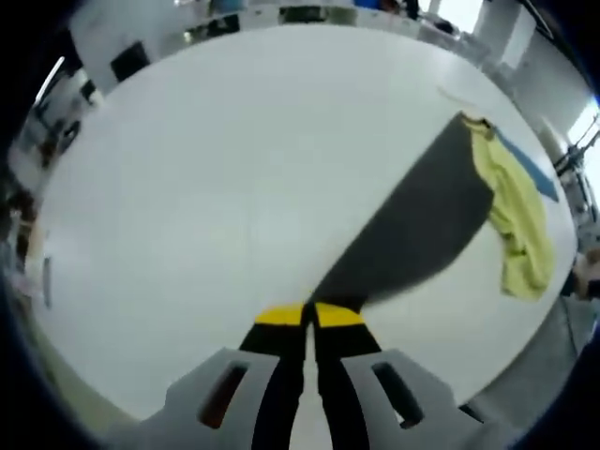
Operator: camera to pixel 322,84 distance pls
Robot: 30.4 centimeters.
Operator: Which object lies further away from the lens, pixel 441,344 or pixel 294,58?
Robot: Pixel 294,58.
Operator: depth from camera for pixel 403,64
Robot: 38.3 centimeters.
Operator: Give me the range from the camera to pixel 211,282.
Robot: 18.0 centimeters.
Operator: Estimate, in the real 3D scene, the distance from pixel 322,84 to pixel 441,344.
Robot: 43.4 centimeters.
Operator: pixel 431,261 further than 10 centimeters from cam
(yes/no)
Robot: Yes.
